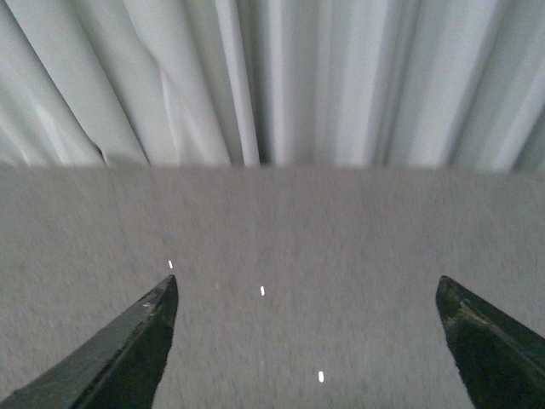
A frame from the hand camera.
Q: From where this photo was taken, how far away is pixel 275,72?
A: 509mm
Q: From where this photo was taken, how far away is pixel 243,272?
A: 437mm
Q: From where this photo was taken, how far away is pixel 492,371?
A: 78mm
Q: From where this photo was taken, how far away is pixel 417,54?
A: 519mm
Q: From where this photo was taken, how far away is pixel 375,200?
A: 534mm
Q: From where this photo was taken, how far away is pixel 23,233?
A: 512mm
